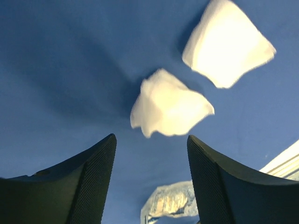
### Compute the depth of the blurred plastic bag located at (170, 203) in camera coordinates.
about 29.0 centimetres

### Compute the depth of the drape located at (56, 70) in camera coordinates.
about 12.3 centimetres

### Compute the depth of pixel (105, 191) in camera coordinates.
about 12.1 centimetres

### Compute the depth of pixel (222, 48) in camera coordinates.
about 13.4 centimetres

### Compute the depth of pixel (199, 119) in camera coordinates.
about 18.2 centimetres

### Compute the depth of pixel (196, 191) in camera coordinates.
about 12.0 centimetres

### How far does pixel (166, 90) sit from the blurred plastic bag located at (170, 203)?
about 21.6 centimetres

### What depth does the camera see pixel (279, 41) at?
about 16.3 centimetres

